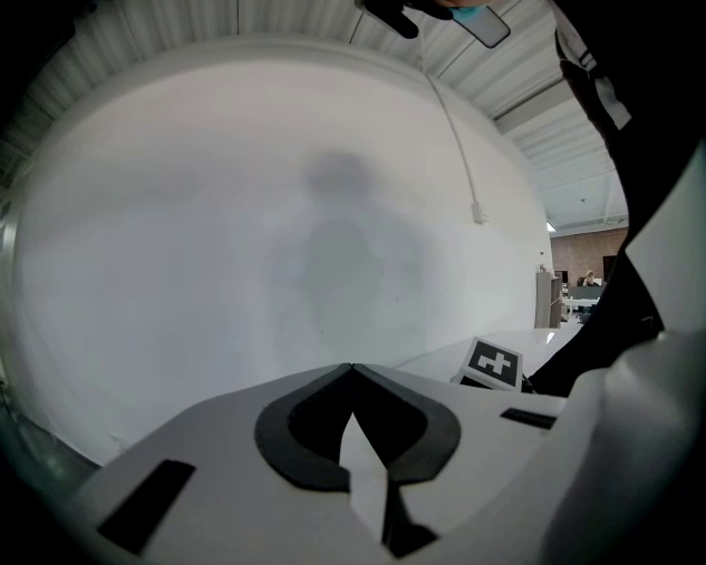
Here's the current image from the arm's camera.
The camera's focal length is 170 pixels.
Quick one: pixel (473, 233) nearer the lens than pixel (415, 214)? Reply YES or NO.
NO

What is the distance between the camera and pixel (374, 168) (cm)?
48.1 centimetres

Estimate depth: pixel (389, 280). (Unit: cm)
49.5 centimetres

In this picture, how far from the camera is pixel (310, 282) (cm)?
42.1 centimetres

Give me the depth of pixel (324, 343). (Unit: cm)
43.2 centimetres

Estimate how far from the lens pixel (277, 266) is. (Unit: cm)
39.4 centimetres

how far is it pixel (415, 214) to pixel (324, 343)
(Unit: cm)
50.2 centimetres

